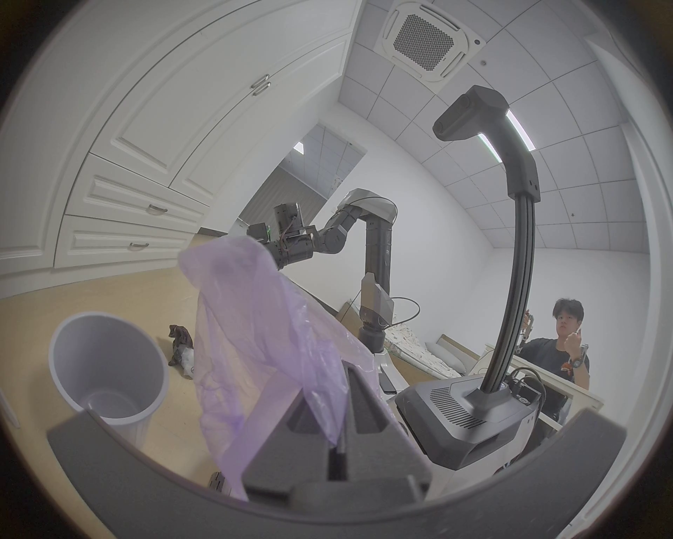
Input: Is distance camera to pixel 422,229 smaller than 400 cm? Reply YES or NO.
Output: YES
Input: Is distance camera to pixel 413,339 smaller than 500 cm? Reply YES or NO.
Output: YES
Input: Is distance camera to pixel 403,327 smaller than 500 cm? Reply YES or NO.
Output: YES
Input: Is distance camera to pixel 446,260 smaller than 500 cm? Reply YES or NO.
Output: YES
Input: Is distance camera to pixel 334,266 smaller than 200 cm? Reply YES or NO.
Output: NO
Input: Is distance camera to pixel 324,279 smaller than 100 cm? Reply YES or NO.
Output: NO
